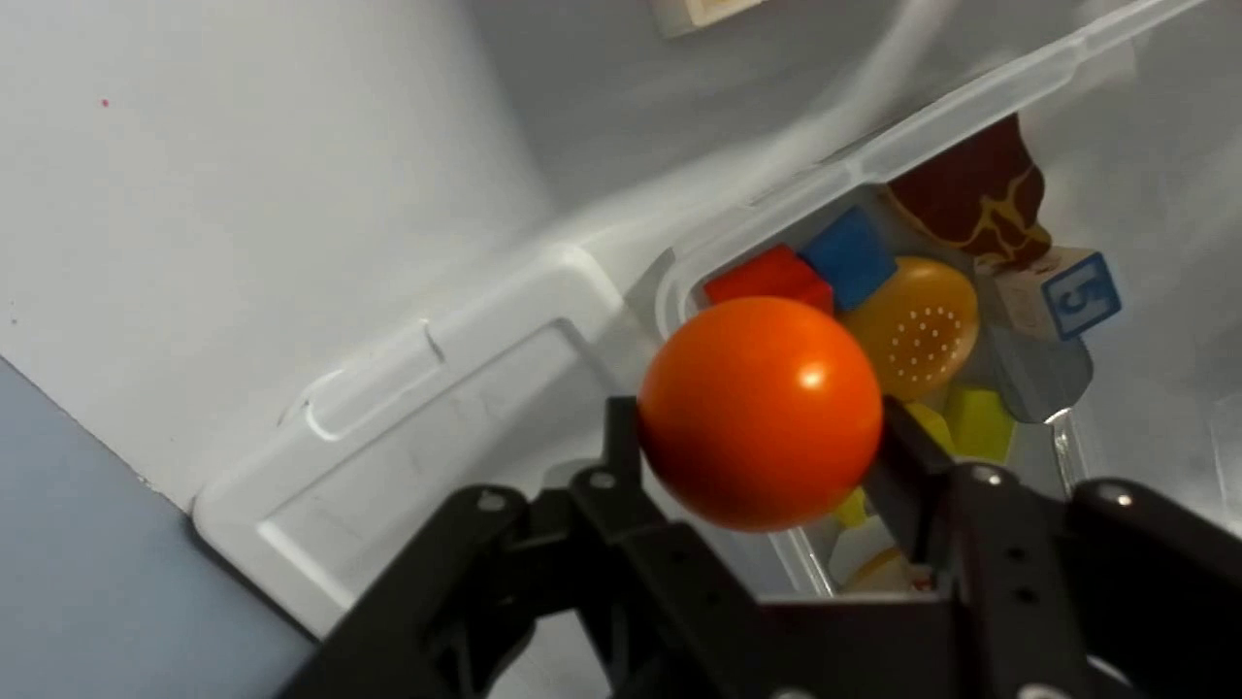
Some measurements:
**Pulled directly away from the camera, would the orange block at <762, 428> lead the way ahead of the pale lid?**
No.

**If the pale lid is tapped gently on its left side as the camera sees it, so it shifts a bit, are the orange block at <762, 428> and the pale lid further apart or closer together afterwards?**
Closer together.

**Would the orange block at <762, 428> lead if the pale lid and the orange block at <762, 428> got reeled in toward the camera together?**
Yes.

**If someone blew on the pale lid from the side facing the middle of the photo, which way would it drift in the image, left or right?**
Left.

